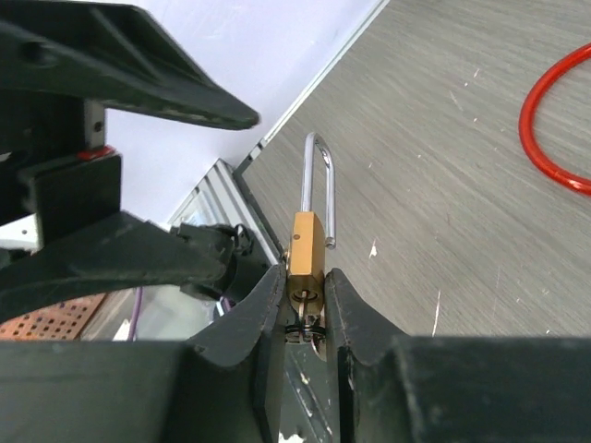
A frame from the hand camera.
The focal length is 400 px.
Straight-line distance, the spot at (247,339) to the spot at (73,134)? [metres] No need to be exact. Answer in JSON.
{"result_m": 0.17}
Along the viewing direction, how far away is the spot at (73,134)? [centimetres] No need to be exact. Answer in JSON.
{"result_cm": 20}
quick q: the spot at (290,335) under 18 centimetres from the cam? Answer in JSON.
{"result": true}
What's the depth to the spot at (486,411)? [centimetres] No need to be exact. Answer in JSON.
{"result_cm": 3}
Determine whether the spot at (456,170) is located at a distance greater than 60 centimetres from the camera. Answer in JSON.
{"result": false}
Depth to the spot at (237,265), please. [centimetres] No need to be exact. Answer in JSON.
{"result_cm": 52}
